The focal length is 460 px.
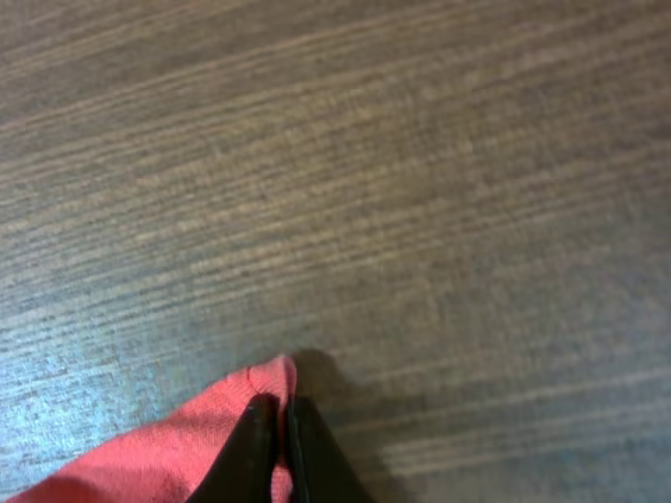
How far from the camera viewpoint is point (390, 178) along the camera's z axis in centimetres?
11.0

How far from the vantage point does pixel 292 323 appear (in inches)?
4.14

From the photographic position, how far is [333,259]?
107 mm

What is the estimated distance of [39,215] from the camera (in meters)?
0.119

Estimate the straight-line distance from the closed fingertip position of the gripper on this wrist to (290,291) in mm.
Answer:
28

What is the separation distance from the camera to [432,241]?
106mm

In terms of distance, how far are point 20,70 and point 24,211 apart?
4.7 cm

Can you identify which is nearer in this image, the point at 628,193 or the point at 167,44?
the point at 628,193

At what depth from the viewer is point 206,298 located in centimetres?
10.9

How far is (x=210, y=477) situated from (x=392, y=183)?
2.93 inches

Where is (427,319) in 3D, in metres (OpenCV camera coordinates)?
(0.020, 0.015, 0.102)

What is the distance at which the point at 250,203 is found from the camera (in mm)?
112

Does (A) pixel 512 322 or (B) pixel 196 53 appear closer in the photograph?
(A) pixel 512 322

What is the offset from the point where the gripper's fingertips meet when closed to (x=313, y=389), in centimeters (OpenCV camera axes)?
(0.5, -0.4, 0.7)

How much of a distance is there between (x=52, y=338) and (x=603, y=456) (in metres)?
0.128

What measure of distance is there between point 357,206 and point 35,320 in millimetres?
89

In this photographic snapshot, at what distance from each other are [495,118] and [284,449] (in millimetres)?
89

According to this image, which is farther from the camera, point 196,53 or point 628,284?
point 196,53

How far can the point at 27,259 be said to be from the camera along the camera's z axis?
0.117m

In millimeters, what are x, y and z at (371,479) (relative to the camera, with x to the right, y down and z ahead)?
(7, 48, 97)

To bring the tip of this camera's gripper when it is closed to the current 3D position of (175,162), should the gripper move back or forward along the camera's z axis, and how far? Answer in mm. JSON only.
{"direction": "forward", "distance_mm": 23}

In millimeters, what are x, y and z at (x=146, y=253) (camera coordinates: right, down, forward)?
(-49, 1, 113)

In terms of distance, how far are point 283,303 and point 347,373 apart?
0.022 meters

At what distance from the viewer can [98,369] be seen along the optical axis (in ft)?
0.354

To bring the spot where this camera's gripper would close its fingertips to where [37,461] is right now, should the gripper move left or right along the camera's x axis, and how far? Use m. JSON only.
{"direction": "left", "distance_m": 0.064}
